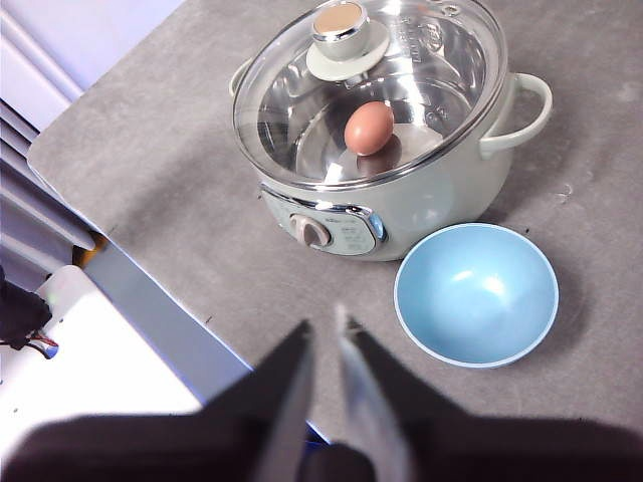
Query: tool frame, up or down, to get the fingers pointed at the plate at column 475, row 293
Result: down
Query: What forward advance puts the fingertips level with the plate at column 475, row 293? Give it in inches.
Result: 9.2
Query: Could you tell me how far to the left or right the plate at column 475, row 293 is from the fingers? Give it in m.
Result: 0.127 to the right
